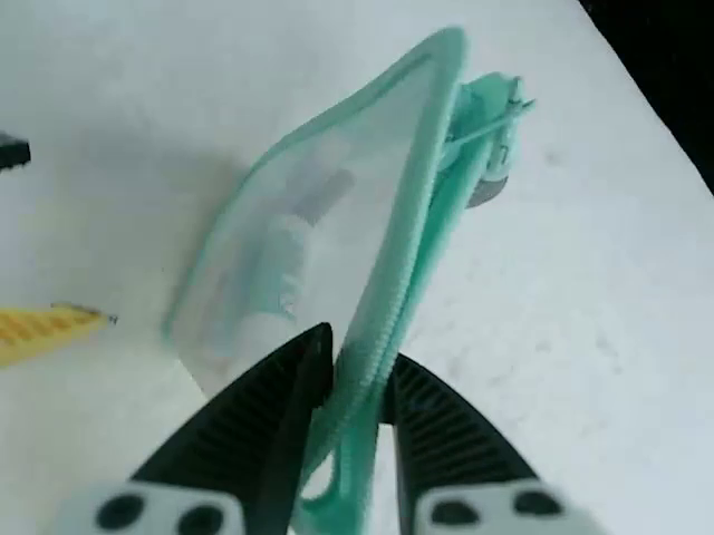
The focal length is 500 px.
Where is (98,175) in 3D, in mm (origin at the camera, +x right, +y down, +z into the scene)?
(-152, -52, 285)

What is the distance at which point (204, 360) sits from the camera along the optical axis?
25.2cm

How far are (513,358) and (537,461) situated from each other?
68mm

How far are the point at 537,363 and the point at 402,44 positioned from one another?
231 mm

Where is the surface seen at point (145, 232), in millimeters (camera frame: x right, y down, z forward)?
(-127, -20, 287)

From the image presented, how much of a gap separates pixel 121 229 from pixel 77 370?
0.080 meters

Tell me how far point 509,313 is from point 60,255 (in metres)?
0.270

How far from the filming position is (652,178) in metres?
0.369

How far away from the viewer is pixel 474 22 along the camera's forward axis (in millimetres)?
350

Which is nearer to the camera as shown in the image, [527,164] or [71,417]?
[71,417]

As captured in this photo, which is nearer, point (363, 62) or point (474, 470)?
point (474, 470)

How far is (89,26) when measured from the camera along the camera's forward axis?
0.960 ft

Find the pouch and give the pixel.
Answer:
(300,233)

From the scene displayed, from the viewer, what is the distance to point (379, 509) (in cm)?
30.1

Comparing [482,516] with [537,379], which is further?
[537,379]

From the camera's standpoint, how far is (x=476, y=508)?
7.4 cm

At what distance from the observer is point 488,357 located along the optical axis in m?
0.327

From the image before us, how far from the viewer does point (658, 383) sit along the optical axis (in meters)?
0.355
